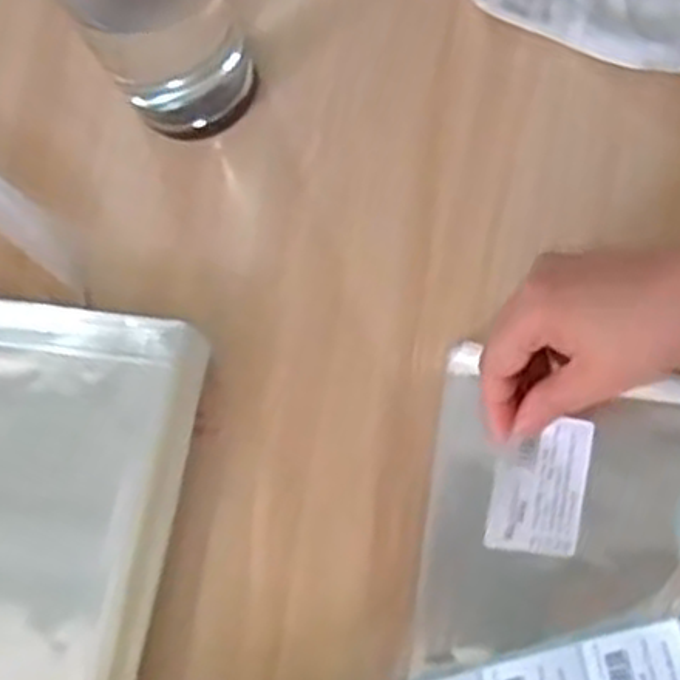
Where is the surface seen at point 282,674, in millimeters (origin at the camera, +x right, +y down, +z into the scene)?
(-23, 140, 477)

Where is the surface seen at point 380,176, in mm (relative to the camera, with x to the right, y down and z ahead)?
(21, -82, 532)

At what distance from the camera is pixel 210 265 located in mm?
527

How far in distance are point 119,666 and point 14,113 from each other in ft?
0.91

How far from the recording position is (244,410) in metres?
0.51

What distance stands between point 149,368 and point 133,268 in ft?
0.19

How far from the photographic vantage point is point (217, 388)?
514 mm

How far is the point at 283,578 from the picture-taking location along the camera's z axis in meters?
0.49

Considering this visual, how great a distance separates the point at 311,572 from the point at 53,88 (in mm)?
282

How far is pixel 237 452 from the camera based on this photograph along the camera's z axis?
50.7 cm

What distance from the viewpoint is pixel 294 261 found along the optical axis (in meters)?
0.53

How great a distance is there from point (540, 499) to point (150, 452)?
0.571ft

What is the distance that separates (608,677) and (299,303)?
0.712 ft

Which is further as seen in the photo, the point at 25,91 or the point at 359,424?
the point at 25,91

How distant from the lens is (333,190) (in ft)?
1.75

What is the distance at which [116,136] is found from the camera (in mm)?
554

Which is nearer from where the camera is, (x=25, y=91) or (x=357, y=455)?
(x=357, y=455)

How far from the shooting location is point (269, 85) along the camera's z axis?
546 millimetres

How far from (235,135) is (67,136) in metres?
0.09

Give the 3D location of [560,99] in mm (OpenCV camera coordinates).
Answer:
(112, -123, 524)

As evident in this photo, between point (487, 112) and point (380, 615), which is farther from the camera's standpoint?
point (487, 112)
